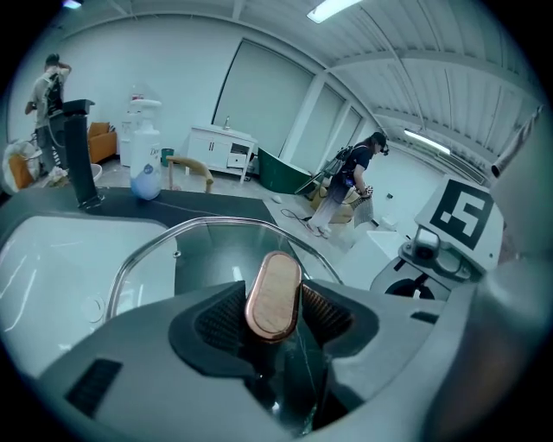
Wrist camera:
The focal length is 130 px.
> Camera distance of pixel column 236, row 145 (centimeters)? No need to be exact.
192 cm
> I'd like the distance from the camera to pixel column 319, row 200. [centimeters] No need to be exact.
253 cm
> Work out how far pixel column 282, row 157 is from pixel column 319, row 200. [centimeters] No need to be exact.
133 cm
